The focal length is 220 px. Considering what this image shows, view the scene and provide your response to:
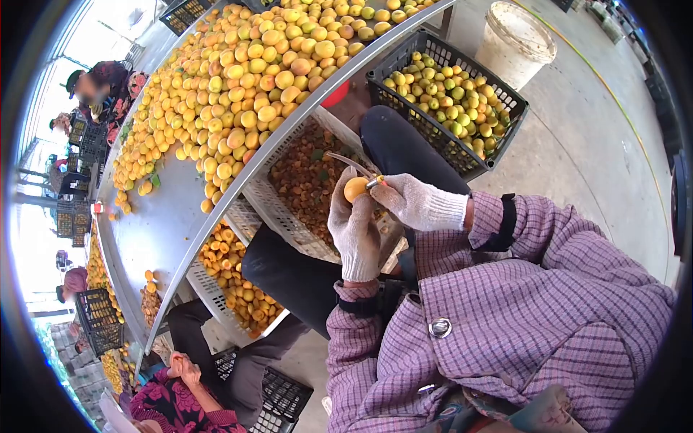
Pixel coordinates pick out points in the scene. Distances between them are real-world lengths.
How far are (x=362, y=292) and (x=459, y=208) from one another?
0.632 ft

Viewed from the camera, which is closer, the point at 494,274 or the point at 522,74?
the point at 494,274

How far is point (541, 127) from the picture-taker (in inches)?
26.68

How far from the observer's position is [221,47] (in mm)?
480

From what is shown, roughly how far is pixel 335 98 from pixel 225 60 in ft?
1.726

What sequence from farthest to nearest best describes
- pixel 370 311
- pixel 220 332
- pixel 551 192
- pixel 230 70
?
pixel 220 332 → pixel 551 192 → pixel 230 70 → pixel 370 311

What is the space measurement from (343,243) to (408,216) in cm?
10.3

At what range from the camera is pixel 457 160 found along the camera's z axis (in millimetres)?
679

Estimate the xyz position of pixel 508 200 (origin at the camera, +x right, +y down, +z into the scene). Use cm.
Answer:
(22.9, -0.9, 26.4)

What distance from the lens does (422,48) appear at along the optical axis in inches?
26.11

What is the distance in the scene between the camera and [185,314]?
572 mm

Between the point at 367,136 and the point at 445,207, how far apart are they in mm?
214

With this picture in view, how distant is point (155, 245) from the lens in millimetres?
556

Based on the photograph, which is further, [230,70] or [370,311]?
[230,70]

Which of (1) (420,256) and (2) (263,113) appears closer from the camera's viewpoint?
(1) (420,256)

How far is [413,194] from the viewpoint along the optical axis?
0.928ft

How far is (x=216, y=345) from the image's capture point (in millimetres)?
891

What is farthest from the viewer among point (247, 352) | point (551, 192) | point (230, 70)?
point (551, 192)

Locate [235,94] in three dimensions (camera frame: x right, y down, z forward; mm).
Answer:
(-292, -282, 452)

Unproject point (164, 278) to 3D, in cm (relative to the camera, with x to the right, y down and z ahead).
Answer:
(-66.6, 26.1, 54.8)

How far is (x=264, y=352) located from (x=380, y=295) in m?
0.467

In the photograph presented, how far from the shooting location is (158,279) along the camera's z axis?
57.5 cm

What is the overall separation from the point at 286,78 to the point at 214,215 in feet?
1.175
